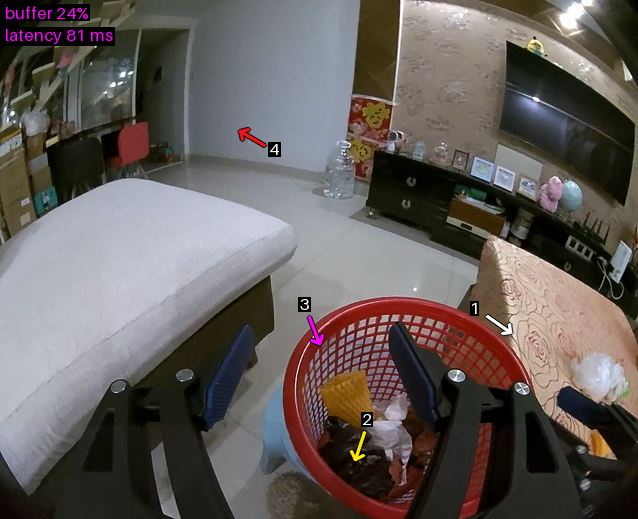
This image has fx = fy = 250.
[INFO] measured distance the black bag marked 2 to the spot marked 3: 10.5 centimeters
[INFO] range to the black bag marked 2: 15.1 centimeters
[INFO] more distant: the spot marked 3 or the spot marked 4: The spot marked 4
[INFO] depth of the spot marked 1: 27.6 centimeters
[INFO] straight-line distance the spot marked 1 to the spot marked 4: 275.3 centimeters
